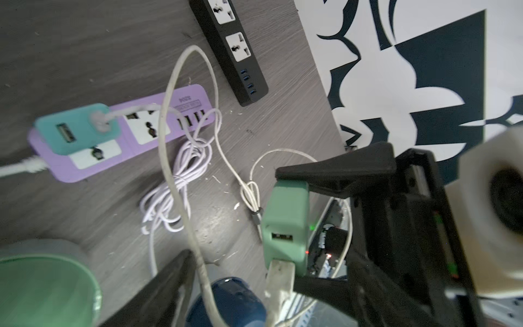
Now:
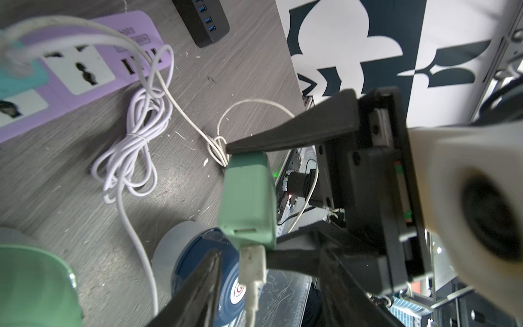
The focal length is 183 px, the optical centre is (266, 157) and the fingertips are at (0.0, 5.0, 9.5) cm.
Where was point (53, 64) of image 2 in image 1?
[130, 122]
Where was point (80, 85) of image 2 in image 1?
[145, 137]
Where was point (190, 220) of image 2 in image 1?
[214, 264]
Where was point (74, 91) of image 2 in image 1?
[140, 141]
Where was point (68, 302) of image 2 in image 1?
[82, 321]
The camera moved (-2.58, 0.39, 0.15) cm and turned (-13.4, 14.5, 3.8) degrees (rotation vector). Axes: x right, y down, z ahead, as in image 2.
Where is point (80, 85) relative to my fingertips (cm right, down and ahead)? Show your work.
Same point in image 1: (145, 137)
Lens distortion: small
Corrected for the turn = (145, 137) rotated by (13.4, -14.5, -3.8) degrees = (49, 93)
Shift in x = 49 - 80 = -31 px
Pixels from centre = 49 - 266 = -217 px
Depth = (focal length * move right - pixels from centre * move ahead) / shift = (183 * (-2.58) - (-217) * 0.15) / (-31) = (-472.14 - (-32.55)) / (-31) = -439.59 / (-31) = 14.2 cm
Right of the camera ≈ -14.5 cm
Down from the camera ≈ -5.2 cm
From the fingertips = (right, down, depth) - fingertips = (-14.5, -5.2, 14.2) - (0.0, 5.0, 9.5) = (-14.5, -10.2, 4.7) cm
Would the fingertips close on that exact spot? no
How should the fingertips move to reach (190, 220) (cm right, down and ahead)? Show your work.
Same point in image 1: (214, 264)
Lens distortion: small, but non-square pixels can throw off triangulation
Depth by eye ≈ 26.4 cm
Right of the camera ≈ -11.0 cm
Down from the camera ≈ 8.6 cm
From the fingertips = (right, down, depth) - fingertips = (-11.0, 8.6, 26.4) - (0.0, 5.0, 9.5) = (-11.0, 3.6, 16.9) cm
Would the fingertips close on that exact spot? no
